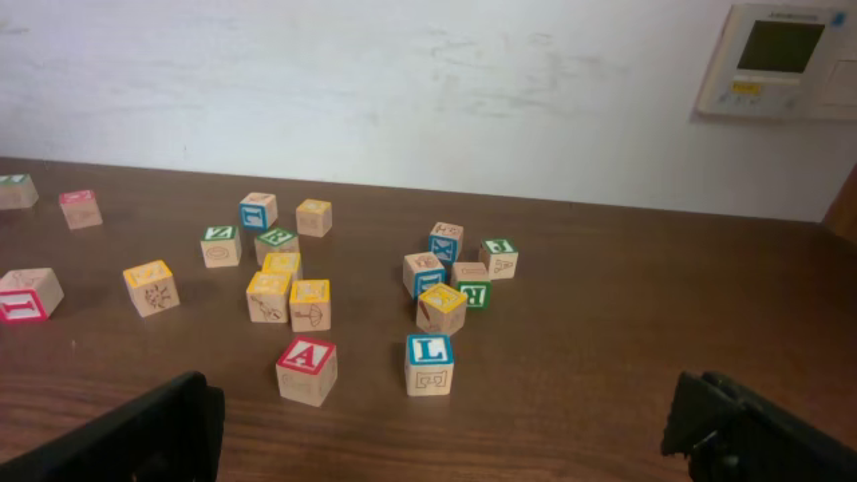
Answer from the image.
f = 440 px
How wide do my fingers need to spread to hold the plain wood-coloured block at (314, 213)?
Approx. 3.8 cm.

